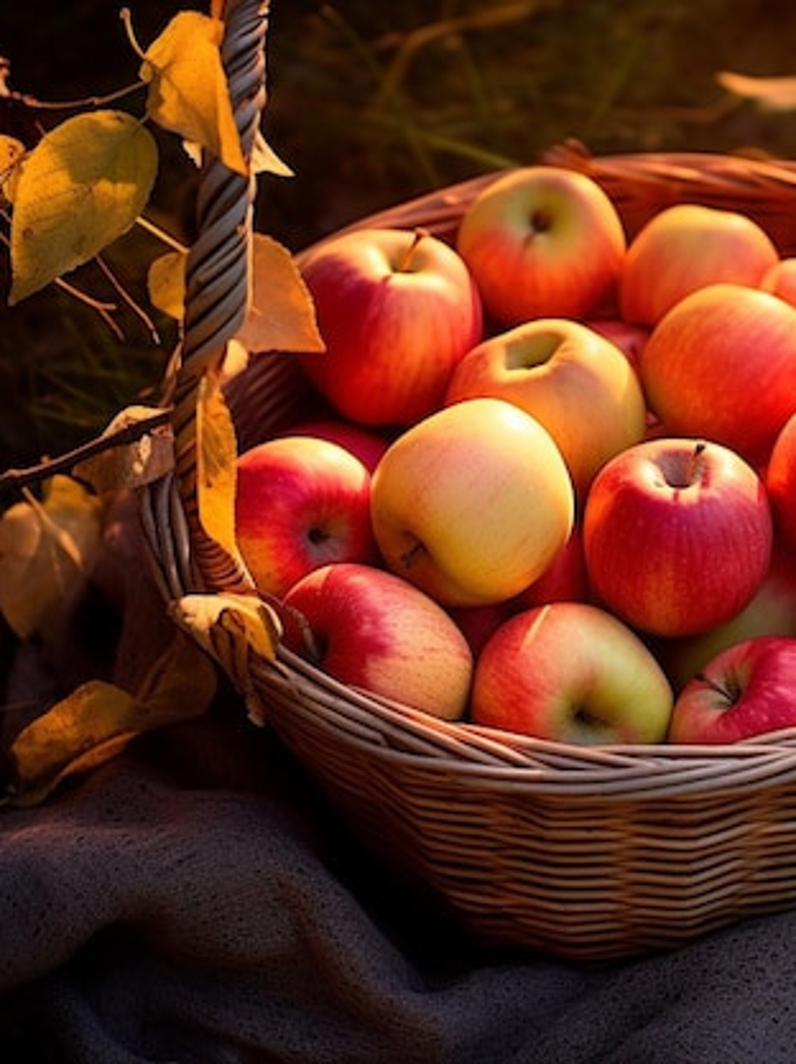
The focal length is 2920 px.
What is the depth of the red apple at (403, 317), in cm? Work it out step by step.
Edges: (388, 229), (388, 428)
True size ≈ 8.0 cm
Apparent size = 428 − 229 = 199 px
Distance from the camera = focal length × true size ÷ apparent size = 2920 × 8.0 ÷ 199 = 117.4 cm
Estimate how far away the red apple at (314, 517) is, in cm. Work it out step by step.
Edges: (279, 438), (278, 599)
True size ≈ 6.1 cm
Apparent size = √((279 − 278)² + (599 − 438)²) = 161 px
Distance from the camera = focal length × true size ÷ apparent size = 2920 × 6.1 ÷ 161 = 110.6 cm
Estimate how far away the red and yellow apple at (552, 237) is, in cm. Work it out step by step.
Edges: (456, 244), (626, 244)
True size ≈ 7.1 cm
Apparent size = 626 − 456 = 170 px
Distance from the camera = focal length × true size ÷ apparent size = 2920 × 7.1 ÷ 170 = 122.0 cm
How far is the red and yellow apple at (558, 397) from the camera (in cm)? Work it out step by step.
Edges: (483, 341), (632, 447)
True size ≈ 7.1 cm
Apparent size = √((632 − 483)² + (447 − 341)²) = 183 px
Distance from the camera = focal length × true size ÷ apparent size = 2920 × 7.1 ÷ 183 = 113.3 cm
